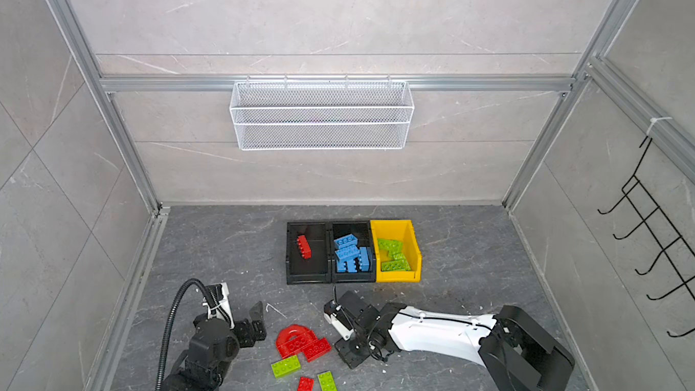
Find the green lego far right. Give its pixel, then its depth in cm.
(391, 247), 109.4 cm
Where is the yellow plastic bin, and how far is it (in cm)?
(397, 250), 110.6 cm
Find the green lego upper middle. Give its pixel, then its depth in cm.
(397, 262), 105.5 cm
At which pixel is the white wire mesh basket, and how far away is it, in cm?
(259, 122), 95.6 cm
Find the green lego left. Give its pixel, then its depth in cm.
(287, 366), 87.3 cm
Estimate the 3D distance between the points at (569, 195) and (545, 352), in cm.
69.5
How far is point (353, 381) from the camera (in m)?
0.867
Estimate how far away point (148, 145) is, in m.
1.094
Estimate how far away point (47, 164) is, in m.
0.772
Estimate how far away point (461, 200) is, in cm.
127.3
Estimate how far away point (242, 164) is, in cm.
114.5
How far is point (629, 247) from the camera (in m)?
0.817
